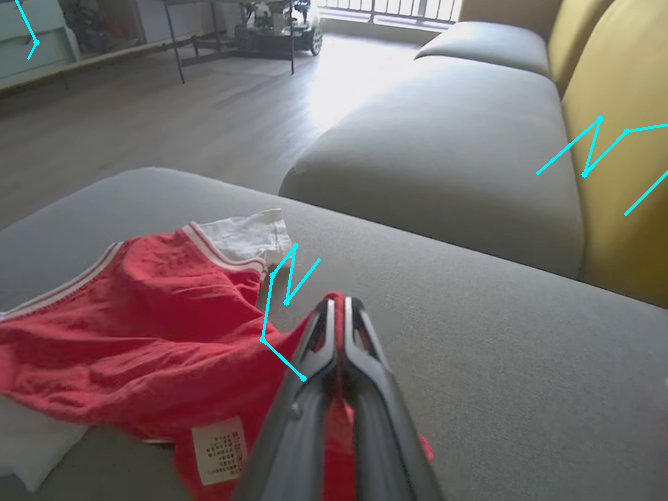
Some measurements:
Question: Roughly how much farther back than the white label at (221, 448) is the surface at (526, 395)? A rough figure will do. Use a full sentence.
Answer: Behind the white label at (221, 448), at a greater camera distance, sits the surface at (526, 395), by 7 centimeters.

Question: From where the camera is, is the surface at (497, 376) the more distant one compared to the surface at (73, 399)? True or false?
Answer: True.

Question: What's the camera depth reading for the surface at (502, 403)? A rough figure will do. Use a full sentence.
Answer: The surface at (502, 403) sits 29 centimeters from the camera.

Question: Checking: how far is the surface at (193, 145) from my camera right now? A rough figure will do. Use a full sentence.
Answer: The distance between the lens and the surface at (193, 145) is 144 centimeters.

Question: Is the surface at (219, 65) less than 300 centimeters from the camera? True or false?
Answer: True.

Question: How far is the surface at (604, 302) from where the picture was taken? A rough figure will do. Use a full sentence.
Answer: Relative to the camera, the surface at (604, 302) sits at a depth of 39 centimeters.

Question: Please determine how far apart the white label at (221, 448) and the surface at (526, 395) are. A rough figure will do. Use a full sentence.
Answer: The direct distance between the white label at (221, 448) and the surface at (526, 395) works out to 25 centimeters.

